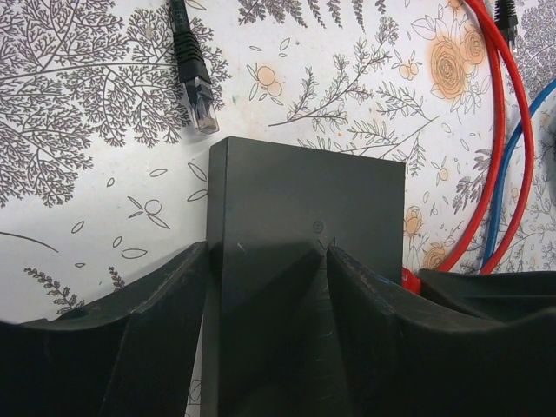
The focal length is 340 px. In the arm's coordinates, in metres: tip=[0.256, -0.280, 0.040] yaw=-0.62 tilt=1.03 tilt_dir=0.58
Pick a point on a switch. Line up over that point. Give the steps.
Switch: pixel (304, 200)
Spot straight below the gripper: (268, 252)
Error right in the picture ~ 0.015 m
Error up in the picture ~ 0.023 m
Picture right, in the arm's axes = (cos(yaw), sin(yaw)) = (cos(-0.62), sin(-0.62)) = (0.814, -0.581)
Picture up, in the arm's axes = (-sin(yaw), cos(yaw)) = (0.581, 0.814)
Move = error right * picture right + error up * picture up = 0.015 * (0.814, -0.581) + 0.023 * (0.581, 0.814) = (0.026, 0.010) m
Goal = tip + move = (0.256, -0.280) + (0.026, 0.010) = (0.282, -0.270) m
Distance to move = sqrt(0.026**2 + 0.010**2) = 0.028 m
Lined up to begin with (within 0.02 m)? 0.028 >= 0.02, so no
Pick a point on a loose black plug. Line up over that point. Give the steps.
Loose black plug: pixel (198, 102)
Spot straight below the gripper: (268, 252)
Error right in the picture ~ -0.031 m
Error up in the picture ~ 0.062 m
Picture right, in the arm's axes = (cos(yaw), sin(yaw)) = (cos(-0.62), sin(-0.62)) = (0.814, -0.581)
Picture up, in the arm's axes = (-sin(yaw), cos(yaw)) = (0.581, 0.814)
Move = error right * picture right + error up * picture up = -0.031 * (0.814, -0.581) + 0.062 * (0.581, 0.814) = (0.011, 0.068) m
Goal = tip + move = (0.256, -0.280) + (0.011, 0.068) = (0.267, -0.212) m
Distance to move = sqrt(0.011**2 + 0.068**2) = 0.069 m
Lined up to begin with (within 0.02 m)? 0.069 >= 0.02, so no
